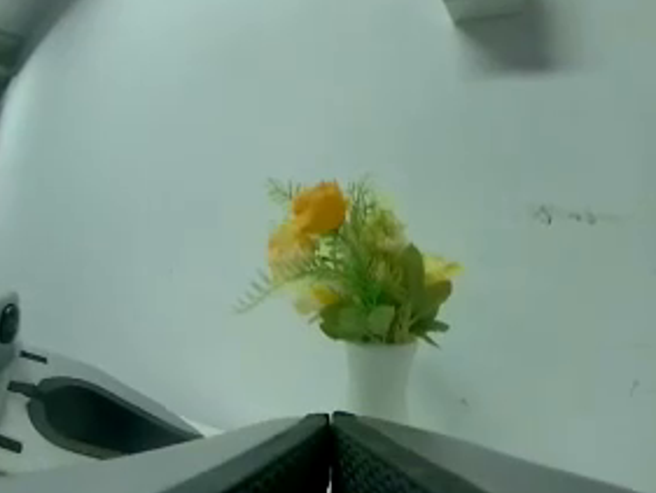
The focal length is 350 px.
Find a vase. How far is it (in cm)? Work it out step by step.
Pixel: (381, 386)
Edge pixels: (348, 378), (407, 383)
Size in pixels = √((407 - 348)² + (383 - 378)²) = 59 px
Actual size ≈ 4.2 cm
Distance from the camera = focal length × actual size / size in pixels = 350 × 4.2 / 59 = 24.9 cm
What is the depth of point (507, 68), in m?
0.33
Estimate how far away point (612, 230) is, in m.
0.27
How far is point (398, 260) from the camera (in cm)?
23.2
